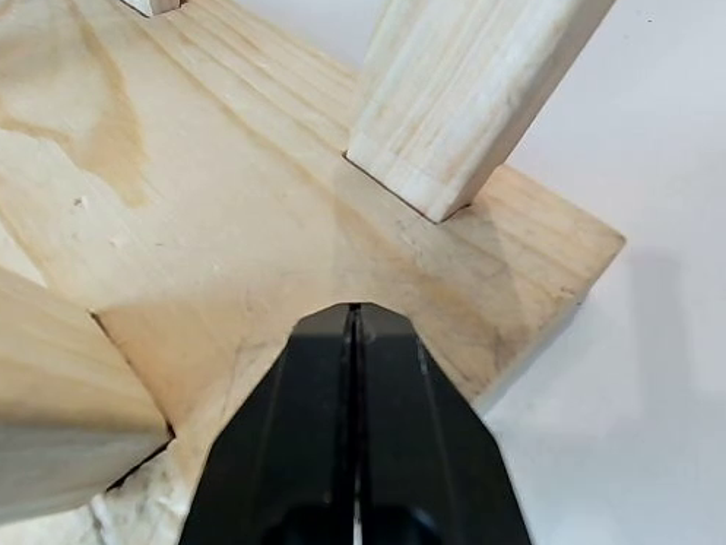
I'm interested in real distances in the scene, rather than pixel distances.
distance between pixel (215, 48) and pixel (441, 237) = 11 cm
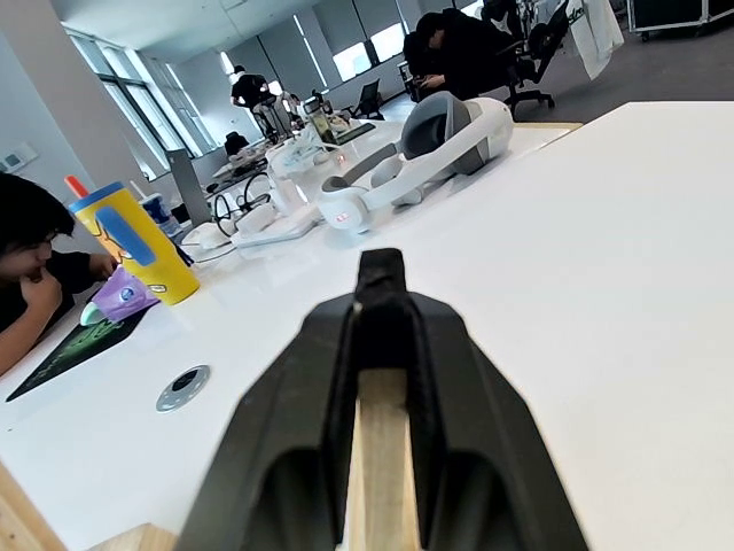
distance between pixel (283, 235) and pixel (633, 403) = 57 cm
